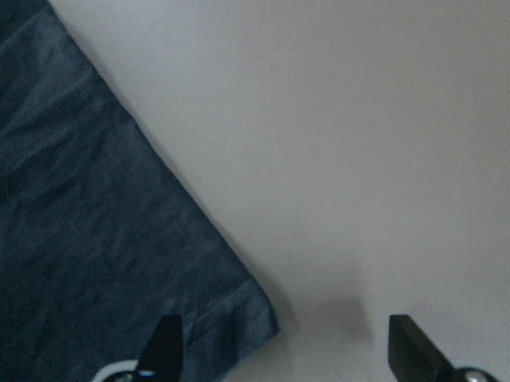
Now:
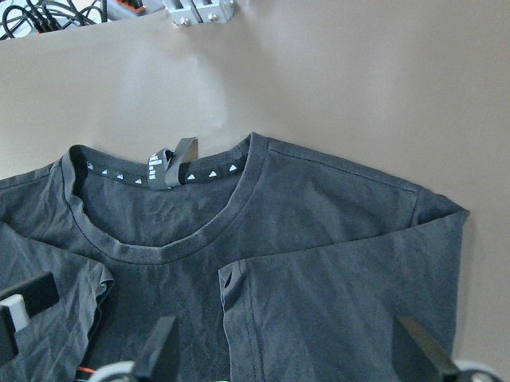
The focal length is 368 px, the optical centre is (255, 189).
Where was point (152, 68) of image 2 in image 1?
out of view
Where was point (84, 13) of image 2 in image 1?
out of view
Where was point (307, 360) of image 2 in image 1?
out of view
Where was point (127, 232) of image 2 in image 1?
out of view
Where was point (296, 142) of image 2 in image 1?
out of view
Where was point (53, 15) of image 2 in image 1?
out of view
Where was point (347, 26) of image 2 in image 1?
out of view
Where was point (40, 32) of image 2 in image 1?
out of view
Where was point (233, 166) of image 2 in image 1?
out of view
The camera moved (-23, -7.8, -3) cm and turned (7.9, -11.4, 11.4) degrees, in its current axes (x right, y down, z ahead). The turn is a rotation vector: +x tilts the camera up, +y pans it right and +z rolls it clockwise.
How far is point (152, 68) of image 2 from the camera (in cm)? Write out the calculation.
Same point in image 1: out of view, so can't triangulate
Estimated depth ≈ 44.9 cm
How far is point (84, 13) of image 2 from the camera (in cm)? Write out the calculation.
Same point in image 1: out of view, so can't triangulate
Estimated depth ≈ 58.3 cm
